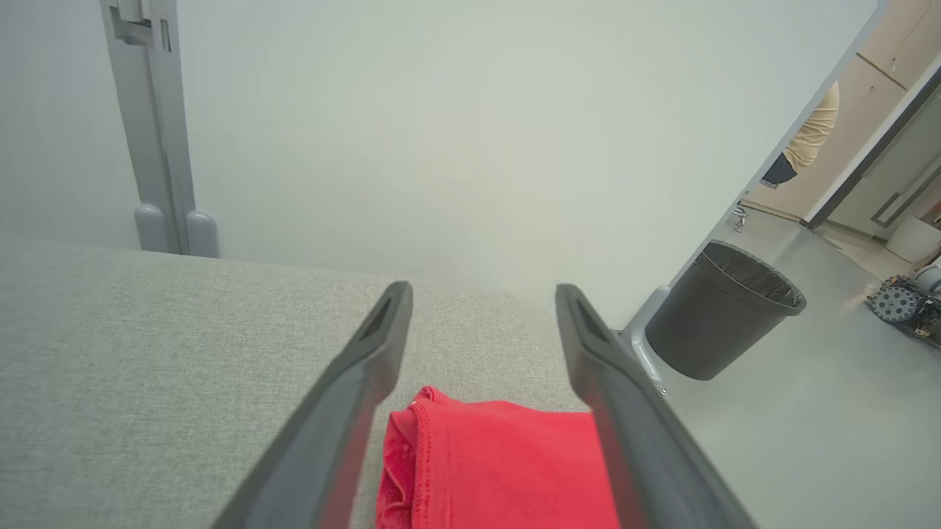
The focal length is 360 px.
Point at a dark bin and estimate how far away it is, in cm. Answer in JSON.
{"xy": [733, 296], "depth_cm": 83.7}
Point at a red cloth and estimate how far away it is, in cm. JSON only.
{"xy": [491, 463], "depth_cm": 21.3}
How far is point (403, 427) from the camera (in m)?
0.21
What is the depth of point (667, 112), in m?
0.59
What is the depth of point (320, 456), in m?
0.06
